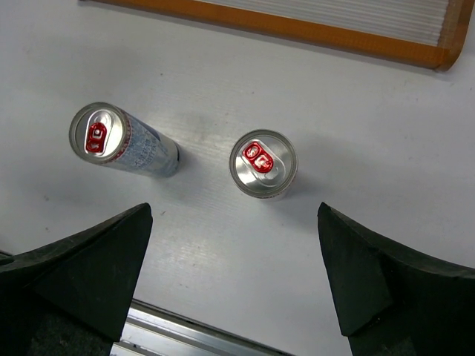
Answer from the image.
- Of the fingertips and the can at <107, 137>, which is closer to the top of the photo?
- The can at <107, 137>.
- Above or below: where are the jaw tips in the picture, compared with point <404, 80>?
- Below.
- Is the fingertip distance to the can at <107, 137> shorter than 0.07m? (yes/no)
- No.
